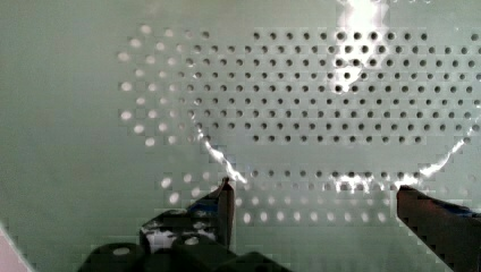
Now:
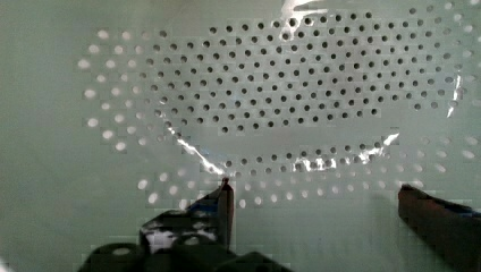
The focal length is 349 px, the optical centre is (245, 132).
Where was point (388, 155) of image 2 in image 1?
out of view
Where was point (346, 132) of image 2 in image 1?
out of view
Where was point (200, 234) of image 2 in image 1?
on the gripper
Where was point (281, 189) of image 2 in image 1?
out of view
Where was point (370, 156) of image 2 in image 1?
out of view
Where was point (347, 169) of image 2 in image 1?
out of view
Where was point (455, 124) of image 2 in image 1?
out of view
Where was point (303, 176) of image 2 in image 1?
out of view
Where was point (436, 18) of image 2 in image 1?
out of view
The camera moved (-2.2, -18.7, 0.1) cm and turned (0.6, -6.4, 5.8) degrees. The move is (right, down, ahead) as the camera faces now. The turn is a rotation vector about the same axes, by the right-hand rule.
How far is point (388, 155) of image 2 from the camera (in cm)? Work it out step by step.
Same point in image 1: out of view, so can't triangulate
Estimated depth ≈ 19.3 cm
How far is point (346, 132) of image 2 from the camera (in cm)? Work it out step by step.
Same point in image 1: out of view, so can't triangulate
Estimated depth ≈ 19.4 cm
